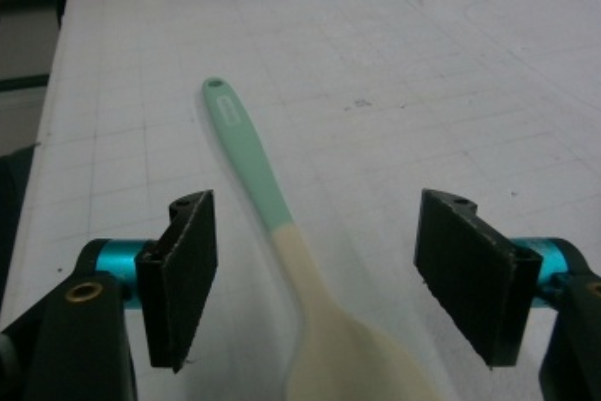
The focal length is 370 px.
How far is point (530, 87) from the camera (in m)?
0.205
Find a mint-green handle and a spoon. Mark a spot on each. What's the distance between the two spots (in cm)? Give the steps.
Mint-green handle: pixel (236, 131), depth ≈ 17.4 cm
Spoon: pixel (352, 368), depth ≈ 11.0 cm
Difference in the image plane ≈ 9.3 cm
Depth difference = 17.4 − 11.0 = 6.4 cm
Distance = √(difference in the image plane² + depth difference²) = √(9.3² + 6.4²) = 11.3 cm
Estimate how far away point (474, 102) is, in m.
0.196
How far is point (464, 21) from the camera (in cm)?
25.8
